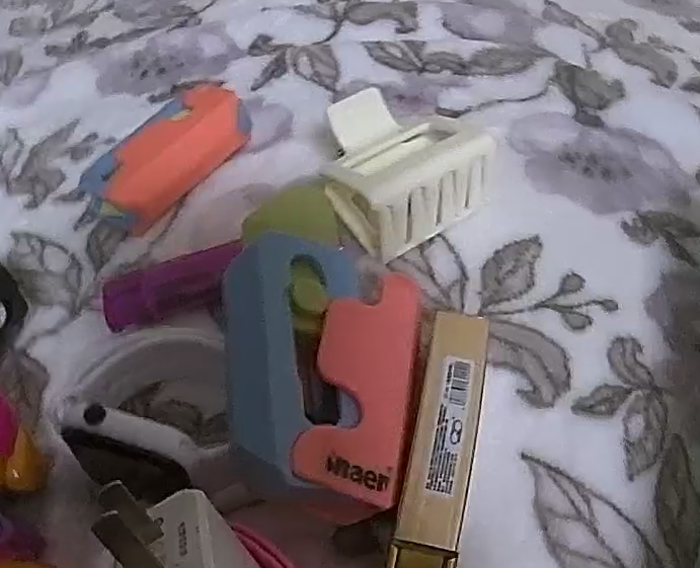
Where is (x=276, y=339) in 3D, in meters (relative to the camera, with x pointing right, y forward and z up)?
(-0.018, 0.148, -0.013)

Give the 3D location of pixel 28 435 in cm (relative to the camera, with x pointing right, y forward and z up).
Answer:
(-9.3, 16.0, -4.2)

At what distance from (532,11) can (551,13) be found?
1.1 centimetres

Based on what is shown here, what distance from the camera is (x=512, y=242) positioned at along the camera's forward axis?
209 millimetres

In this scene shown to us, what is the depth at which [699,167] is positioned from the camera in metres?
0.229

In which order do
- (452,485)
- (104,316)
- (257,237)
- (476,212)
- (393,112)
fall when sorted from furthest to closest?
(393,112), (476,212), (104,316), (257,237), (452,485)

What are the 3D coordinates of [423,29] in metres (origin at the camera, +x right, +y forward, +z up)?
(0.042, 0.294, 0.128)

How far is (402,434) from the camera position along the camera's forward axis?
150mm

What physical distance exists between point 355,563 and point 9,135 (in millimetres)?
273

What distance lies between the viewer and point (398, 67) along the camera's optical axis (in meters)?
0.276

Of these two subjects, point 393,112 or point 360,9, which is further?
point 360,9

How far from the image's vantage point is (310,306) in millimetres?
159

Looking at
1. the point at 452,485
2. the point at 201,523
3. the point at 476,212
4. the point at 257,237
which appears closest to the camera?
the point at 201,523

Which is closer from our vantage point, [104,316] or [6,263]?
[104,316]

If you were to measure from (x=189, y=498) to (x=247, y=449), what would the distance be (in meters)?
0.019

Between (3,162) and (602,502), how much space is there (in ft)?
0.950

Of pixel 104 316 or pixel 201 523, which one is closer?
pixel 201 523

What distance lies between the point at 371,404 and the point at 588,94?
0.188 metres

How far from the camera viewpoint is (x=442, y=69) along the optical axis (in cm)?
27.3

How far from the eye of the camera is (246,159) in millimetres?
247

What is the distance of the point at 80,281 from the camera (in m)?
0.215

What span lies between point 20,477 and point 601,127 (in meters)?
0.251

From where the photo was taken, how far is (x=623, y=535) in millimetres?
147
